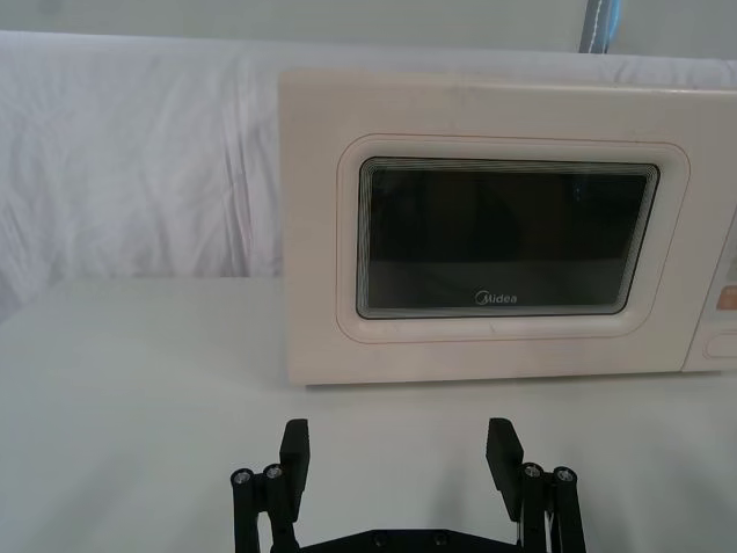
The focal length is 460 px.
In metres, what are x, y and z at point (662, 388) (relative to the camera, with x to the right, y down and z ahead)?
(0.263, 0.101, 0.406)

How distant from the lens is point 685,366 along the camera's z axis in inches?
16.18

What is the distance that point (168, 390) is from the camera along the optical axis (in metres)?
0.402

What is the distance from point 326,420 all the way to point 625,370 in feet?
0.880

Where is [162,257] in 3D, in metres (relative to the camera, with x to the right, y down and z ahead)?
(-0.305, -0.028, 0.681)

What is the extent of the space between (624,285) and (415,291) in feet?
0.582

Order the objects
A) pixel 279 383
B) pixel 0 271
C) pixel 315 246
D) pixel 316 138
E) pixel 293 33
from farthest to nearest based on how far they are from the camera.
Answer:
pixel 293 33 > pixel 0 271 > pixel 279 383 > pixel 315 246 > pixel 316 138

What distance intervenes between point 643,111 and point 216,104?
509 mm

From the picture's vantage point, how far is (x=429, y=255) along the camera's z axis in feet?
1.151

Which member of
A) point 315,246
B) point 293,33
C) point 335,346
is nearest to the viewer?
point 315,246

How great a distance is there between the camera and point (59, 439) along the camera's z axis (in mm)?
344

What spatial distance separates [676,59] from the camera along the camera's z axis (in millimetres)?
668

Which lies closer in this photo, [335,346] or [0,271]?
[335,346]

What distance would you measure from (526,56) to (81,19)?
2.417 ft

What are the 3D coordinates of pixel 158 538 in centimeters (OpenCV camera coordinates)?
(-12.5, 15.6, 27.2)

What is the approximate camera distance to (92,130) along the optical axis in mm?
610

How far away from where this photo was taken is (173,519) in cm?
28.4

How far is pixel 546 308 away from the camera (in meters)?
0.381

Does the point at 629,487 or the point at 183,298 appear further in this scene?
the point at 183,298

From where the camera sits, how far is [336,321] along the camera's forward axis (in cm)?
35.7

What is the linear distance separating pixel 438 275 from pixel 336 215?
0.095 m

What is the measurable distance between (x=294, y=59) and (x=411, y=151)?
15.10 inches

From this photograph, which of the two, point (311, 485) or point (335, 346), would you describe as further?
point (335, 346)
